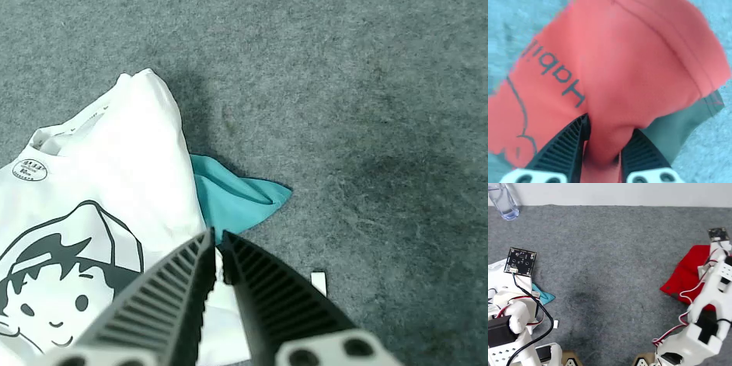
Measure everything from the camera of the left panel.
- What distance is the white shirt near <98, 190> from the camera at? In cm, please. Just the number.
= 28.3
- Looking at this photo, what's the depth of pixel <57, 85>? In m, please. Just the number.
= 0.376
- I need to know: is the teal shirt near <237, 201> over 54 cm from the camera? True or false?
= false
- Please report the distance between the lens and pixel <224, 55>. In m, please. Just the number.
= 0.334
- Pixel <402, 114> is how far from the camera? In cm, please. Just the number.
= 28.3
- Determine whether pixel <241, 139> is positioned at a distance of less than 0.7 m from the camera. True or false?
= true
